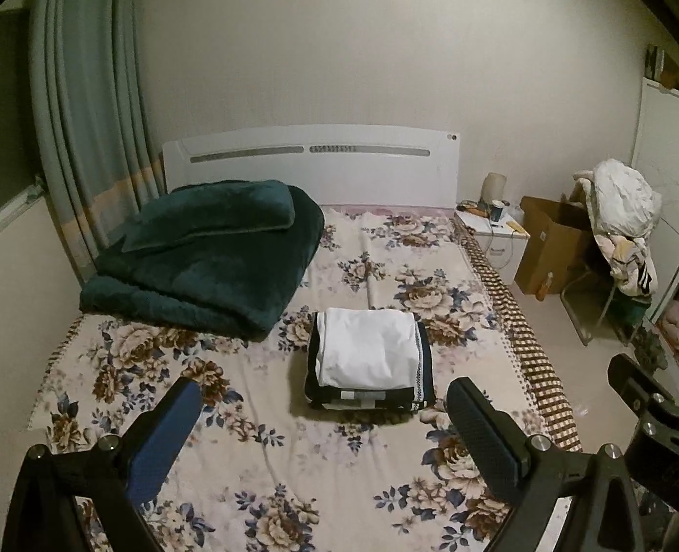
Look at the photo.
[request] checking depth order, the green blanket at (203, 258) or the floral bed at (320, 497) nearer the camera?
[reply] floral bed
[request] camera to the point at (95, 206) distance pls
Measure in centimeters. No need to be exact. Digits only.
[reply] 108
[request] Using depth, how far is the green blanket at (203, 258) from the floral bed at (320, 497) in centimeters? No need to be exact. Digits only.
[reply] 80
